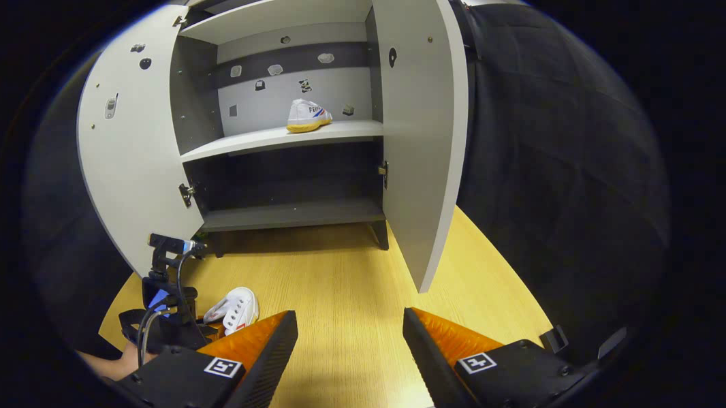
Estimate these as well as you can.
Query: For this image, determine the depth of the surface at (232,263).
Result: 19.0 in.
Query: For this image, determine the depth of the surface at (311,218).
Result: 18.6 in.
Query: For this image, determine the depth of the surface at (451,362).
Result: 2.6 in.
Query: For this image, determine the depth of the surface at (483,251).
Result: 20.2 in.
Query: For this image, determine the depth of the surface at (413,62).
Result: 7.9 in.
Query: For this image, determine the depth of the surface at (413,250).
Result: 11.3 in.
